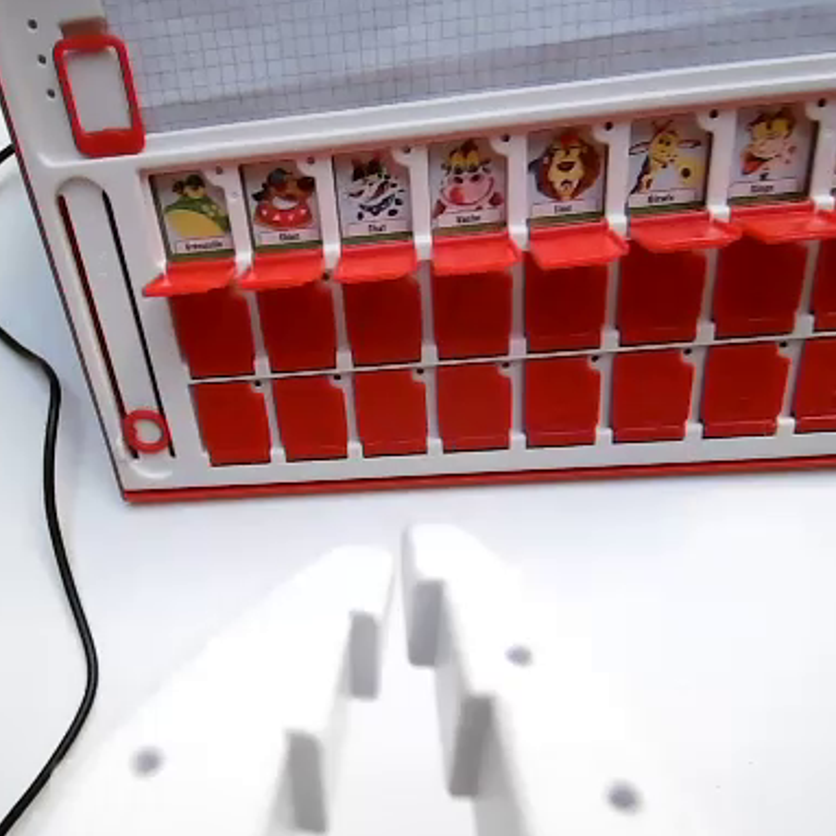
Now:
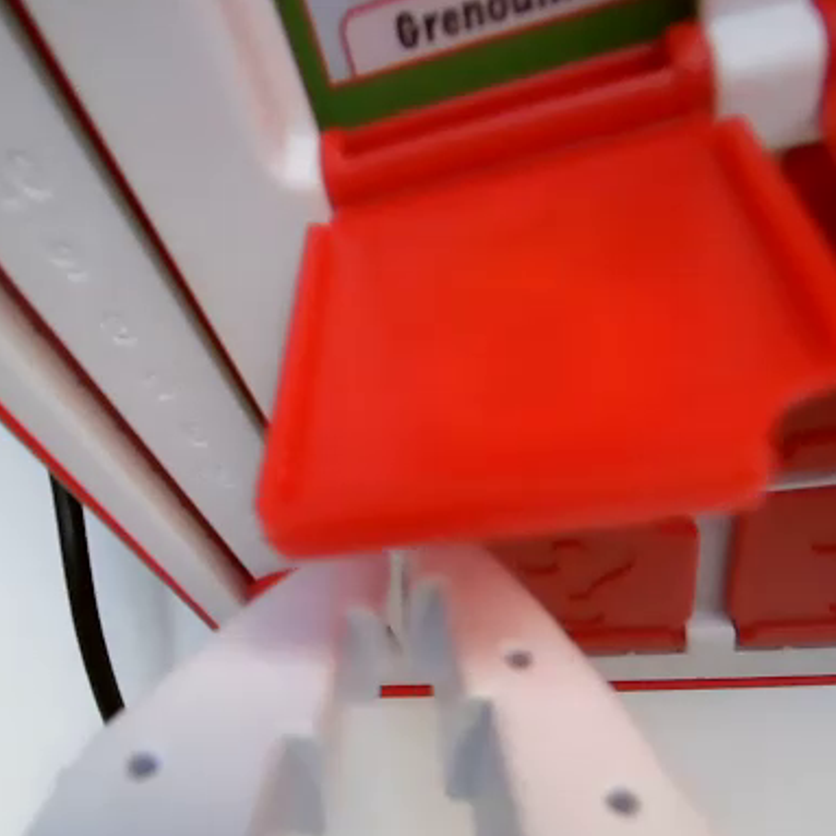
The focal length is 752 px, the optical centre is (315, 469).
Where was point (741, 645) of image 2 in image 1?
[289, 458]
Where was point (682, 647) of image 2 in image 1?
[272, 459]
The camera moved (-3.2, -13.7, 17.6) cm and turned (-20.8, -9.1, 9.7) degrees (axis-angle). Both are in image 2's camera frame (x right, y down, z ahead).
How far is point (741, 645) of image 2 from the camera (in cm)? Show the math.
Match in image 1: (289, 458)
Lens distortion: small
Corrected for the turn = (289, 458) rotated by (20.8, 9.1, -9.7) degrees = (386, 165)
Shift in y = 165 - 645 = -480 px
Pixels from centre = 165 - 469 = -304 px
Depth = (focal length * move down - pixels from centre * move ahead) / shift = (752 * (-13.7) - (-304) * 17.6) / (-480) = (-10302.4 - (-5350.4)) / (-480) = -4952 / (-480) = 10.3 cm
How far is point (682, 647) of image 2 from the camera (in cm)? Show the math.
Match in image 1: (272, 459)
Lens distortion: small
Corrected for the turn = (272, 459) rotated by (20.8, 9.1, -9.7) degrees = (368, 170)
Shift in y = 170 - 647 = -477 px
Pixels from centre = 170 - 469 = -299 px
Depth = (focal length * move down - pixels from centre * move ahead) / shift = (752 * (-13.7) - (-299) * 17.6) / (-477) = (-10302.4 - (-5262.4)) / (-477) = -5040 / (-477) = 10.6 cm
